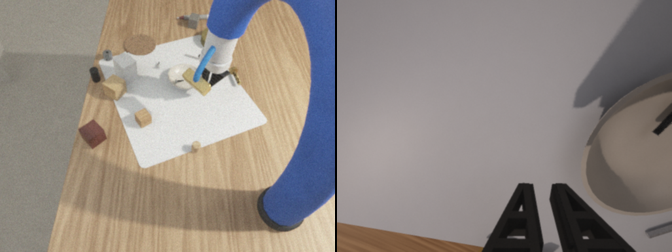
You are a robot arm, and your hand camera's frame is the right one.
**Depth estimate for the bowl at (x=632, y=153), please. Answer in metres.**
0.128 m

**depth check: point (x=517, y=84) vs point (x=449, y=222), which is farther**
point (x=449, y=222)

**Give me the range from the camera to point (x=568, y=128). Answer in metres.**
0.123 m

**Which is further off, point (x=355, y=19) or point (x=388, y=239)?**
point (x=388, y=239)

**Please give distance of the bowl at (x=632, y=153) from point (x=355, y=19). Answer in metres.**
0.176 m

**camera to point (x=589, y=75) distance pls
Answer in metres.**
0.108 m

**Give the 3D distance separating point (x=589, y=75) and point (x=568, y=128). Answer in metres.**
0.035 m

